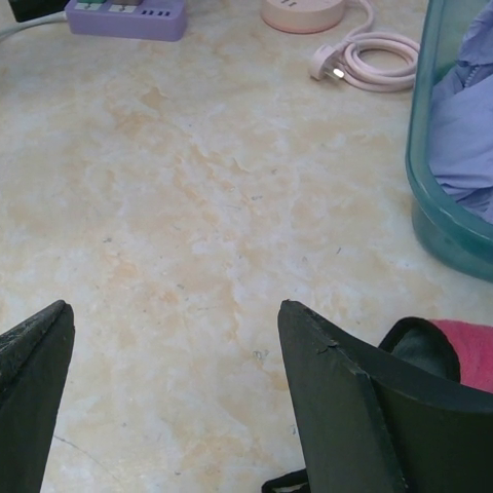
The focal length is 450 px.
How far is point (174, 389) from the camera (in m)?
0.328
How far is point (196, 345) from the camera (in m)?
0.346
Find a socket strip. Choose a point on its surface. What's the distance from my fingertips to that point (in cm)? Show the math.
Where the fingertips would meet: at (178, 311), depth ≈ 14.9 cm
Socket strip: at (152, 21), depth ≈ 56.3 cm
Ahead = object depth − fingertip depth = 56.3 − 14.9 = 41.4 cm
Right of the fingertips ≈ -4.4 cm
Down from the fingertips ≈ -31.1 cm
Total distance = √(ahead² + right² + down²) = √(41.4² + (-4.4)² + (-31.1)²) = 52.0 cm
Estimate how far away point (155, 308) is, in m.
0.366
